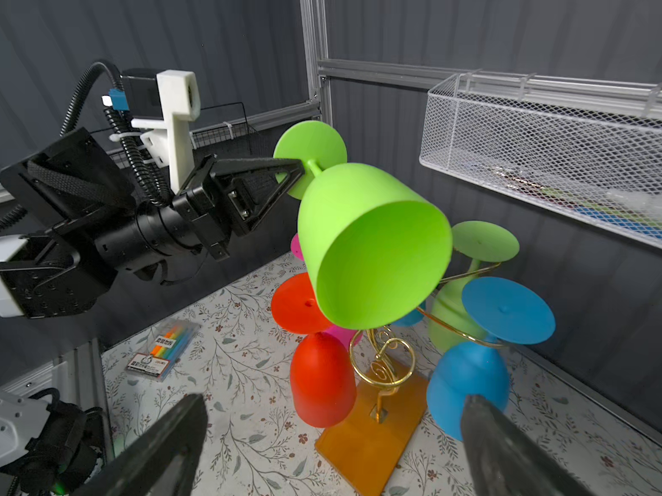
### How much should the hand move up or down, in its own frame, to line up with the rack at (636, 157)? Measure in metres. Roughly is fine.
0.03 m up

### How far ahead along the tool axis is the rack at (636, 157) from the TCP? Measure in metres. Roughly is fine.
0.26 m

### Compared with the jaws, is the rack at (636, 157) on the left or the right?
Right

